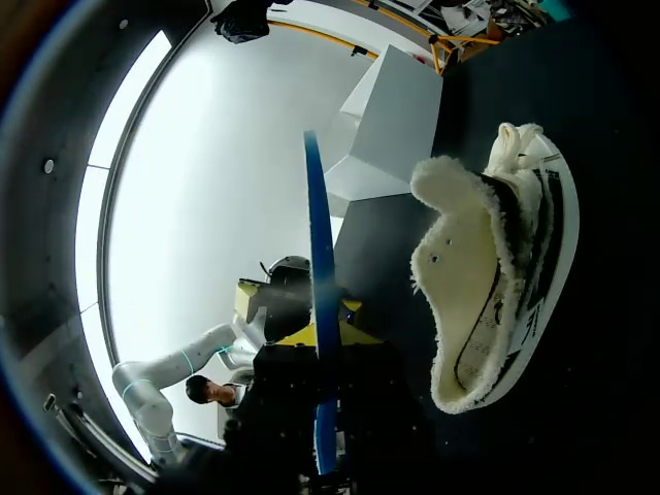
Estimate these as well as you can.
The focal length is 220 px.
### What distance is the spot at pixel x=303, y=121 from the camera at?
1.40 m or so.

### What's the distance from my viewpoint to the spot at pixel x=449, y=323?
Looks like 0.15 m.

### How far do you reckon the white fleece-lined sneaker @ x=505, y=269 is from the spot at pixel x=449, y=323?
~0.09 m

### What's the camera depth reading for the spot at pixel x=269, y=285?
Roughly 0.24 m.

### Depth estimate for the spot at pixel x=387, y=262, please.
I'd estimate 0.39 m.

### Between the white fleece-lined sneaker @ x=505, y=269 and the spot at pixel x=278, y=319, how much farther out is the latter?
That's about 0.18 m.

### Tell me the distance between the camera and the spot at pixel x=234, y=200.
Somewhere near 1.41 m.

